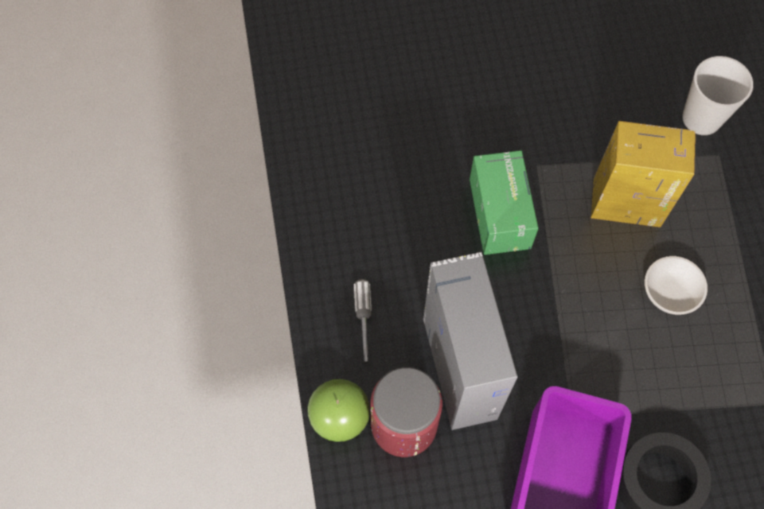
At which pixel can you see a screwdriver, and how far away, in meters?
[363, 308], 1.370 meters

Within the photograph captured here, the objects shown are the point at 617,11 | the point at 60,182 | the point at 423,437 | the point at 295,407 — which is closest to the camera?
the point at 423,437

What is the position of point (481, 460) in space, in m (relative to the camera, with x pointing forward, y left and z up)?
(1.312, -0.129, -0.269)

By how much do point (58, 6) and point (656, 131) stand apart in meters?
1.949

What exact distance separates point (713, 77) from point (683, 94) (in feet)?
0.219

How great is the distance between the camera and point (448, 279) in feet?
3.881

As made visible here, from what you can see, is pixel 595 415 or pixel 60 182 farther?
pixel 60 182

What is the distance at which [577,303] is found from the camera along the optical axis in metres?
1.395

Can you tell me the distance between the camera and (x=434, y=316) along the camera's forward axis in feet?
4.123

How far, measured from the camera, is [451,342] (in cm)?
115.8

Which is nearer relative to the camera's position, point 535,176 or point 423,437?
point 423,437

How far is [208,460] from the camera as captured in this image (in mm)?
2256

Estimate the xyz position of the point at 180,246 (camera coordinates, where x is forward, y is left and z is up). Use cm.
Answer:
(245.6, 49.3, 1.8)

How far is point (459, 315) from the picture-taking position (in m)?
1.166

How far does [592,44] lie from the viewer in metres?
1.560

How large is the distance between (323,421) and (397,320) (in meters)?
0.195

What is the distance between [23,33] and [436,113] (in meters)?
1.622

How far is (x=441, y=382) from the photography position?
52.52 inches
